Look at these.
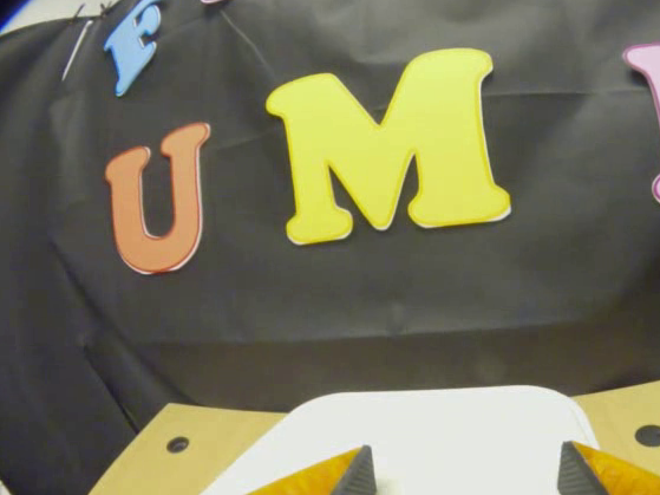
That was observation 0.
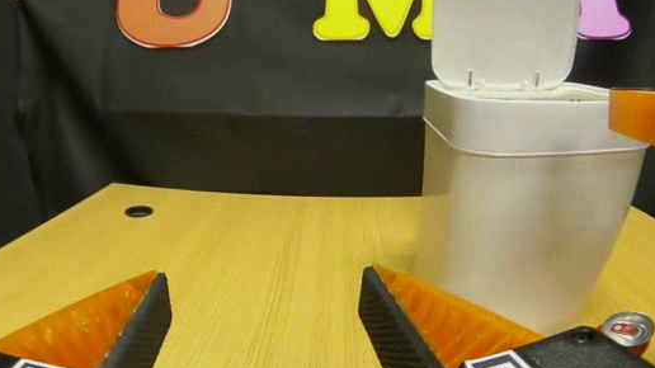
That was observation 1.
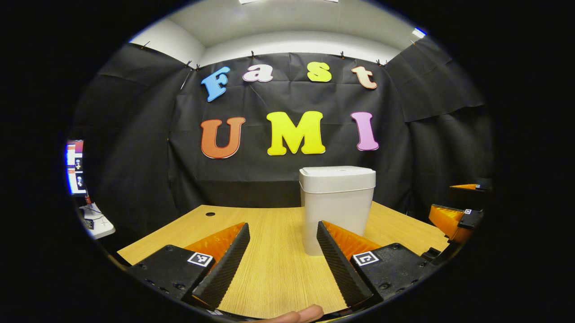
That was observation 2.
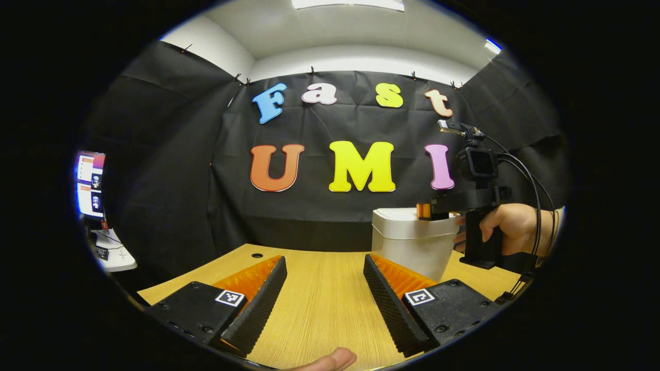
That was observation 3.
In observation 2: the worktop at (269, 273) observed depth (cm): 24.9
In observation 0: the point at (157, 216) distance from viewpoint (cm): 70.0
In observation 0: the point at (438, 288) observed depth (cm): 53.5
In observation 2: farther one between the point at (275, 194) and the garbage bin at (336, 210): point at (275, 194)
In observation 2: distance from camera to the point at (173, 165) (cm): 70.8
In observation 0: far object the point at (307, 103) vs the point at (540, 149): point at (307, 103)
